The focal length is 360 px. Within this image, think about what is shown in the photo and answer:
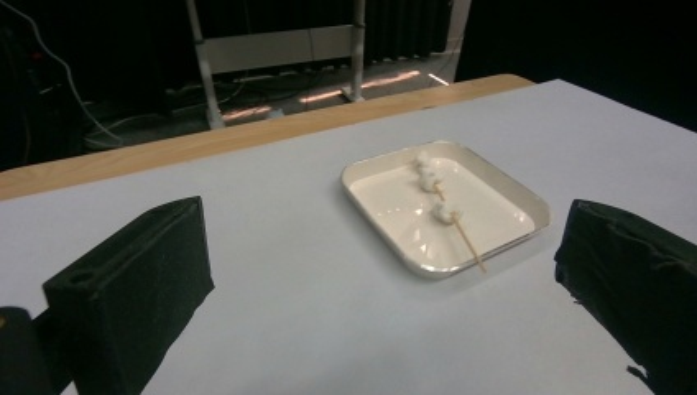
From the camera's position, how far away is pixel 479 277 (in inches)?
10.67

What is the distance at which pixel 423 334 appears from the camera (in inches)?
9.17

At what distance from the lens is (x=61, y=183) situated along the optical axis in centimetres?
37.8

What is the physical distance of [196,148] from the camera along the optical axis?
1.444 ft

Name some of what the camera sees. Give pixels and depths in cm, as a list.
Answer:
- skewer (464, 234): 29.3 cm
- white tray (526, 203): 32.6 cm

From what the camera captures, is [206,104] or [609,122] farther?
[206,104]

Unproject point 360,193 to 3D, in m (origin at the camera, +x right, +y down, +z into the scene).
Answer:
(0.012, -0.004, 0.343)

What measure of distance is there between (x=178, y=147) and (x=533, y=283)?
16.21 inches

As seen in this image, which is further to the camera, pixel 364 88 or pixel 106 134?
pixel 364 88

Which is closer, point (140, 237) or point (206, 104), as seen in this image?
point (140, 237)

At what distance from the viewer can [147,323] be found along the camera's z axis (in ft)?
0.210

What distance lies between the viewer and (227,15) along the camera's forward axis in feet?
5.267

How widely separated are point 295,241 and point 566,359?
0.206m

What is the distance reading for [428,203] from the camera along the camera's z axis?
1.101 feet

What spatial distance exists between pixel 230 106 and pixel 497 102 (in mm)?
1655

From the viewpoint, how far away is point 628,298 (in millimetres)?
68

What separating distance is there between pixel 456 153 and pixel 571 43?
26.17 inches

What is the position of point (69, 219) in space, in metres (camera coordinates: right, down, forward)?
(-0.243, 0.019, 0.308)
